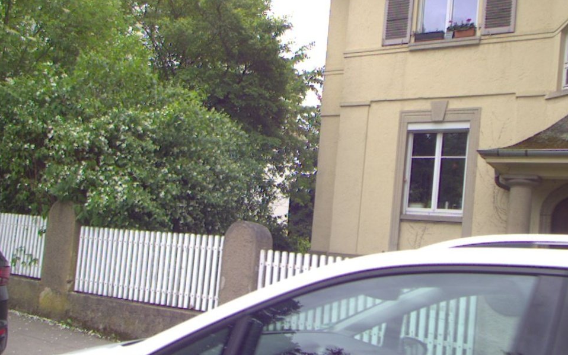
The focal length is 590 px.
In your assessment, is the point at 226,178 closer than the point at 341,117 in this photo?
Yes

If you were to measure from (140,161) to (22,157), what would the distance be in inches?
88.8

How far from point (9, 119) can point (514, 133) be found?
27.7 feet

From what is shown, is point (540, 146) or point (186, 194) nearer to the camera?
point (186, 194)

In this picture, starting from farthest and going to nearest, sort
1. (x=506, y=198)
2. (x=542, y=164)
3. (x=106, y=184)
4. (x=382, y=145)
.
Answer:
(x=382, y=145) → (x=506, y=198) → (x=542, y=164) → (x=106, y=184)

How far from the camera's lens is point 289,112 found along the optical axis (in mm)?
14779

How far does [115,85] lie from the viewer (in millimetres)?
8602

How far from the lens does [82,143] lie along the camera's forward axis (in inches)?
299

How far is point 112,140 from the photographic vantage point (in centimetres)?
822

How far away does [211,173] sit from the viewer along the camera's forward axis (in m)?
8.61

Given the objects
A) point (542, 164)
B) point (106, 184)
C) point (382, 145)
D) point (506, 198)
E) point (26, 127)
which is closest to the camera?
point (106, 184)

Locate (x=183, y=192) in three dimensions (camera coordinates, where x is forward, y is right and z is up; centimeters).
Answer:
(825, -141, -21)

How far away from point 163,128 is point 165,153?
329 mm

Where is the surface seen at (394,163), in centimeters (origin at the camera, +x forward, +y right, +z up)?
(1191, 225, 25)

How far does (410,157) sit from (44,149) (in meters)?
7.00

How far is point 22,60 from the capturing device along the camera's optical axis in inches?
414

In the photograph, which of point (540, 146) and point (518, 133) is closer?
point (540, 146)

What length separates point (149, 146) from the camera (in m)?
7.44

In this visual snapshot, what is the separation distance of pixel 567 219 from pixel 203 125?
6292 millimetres

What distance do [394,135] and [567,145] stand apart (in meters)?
3.63

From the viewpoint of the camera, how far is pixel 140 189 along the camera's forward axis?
7.49 m

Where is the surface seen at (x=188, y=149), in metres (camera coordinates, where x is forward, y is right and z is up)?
(8.40, -1.35, 0.38)

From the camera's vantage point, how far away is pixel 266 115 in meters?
14.3
